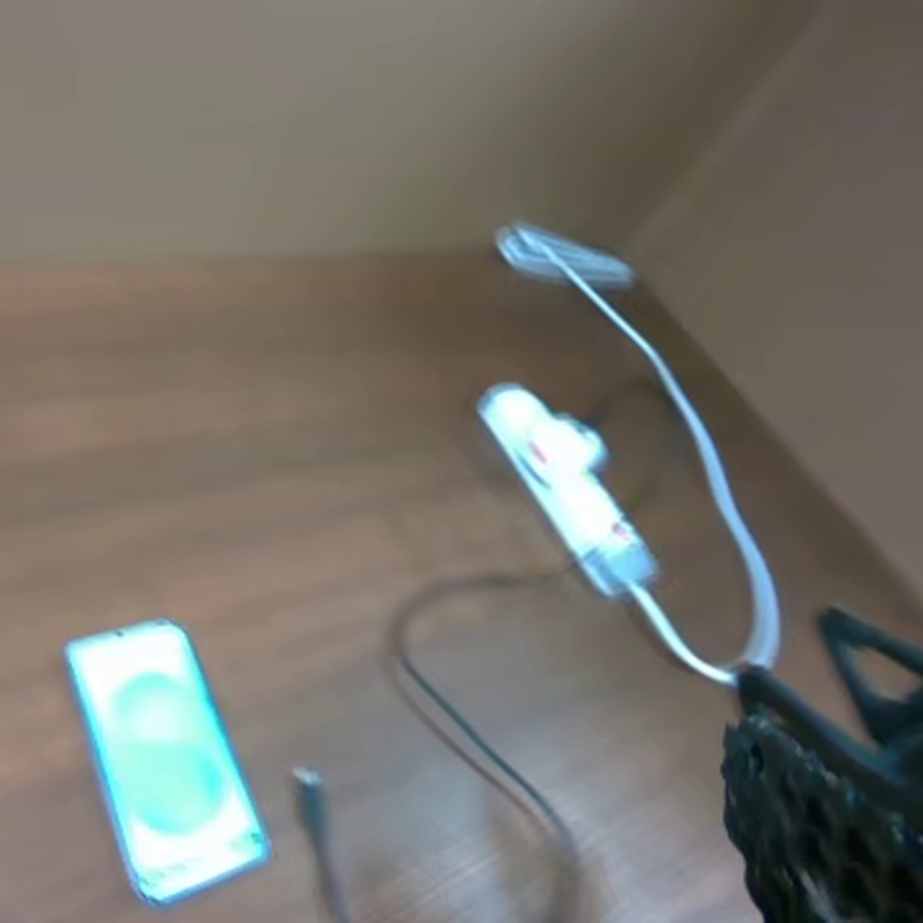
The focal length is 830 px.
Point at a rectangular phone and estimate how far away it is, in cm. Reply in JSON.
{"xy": [191, 834], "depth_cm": 44.2}
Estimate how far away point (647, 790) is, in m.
0.59
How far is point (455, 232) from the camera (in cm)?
90.5
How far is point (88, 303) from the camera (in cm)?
65.7
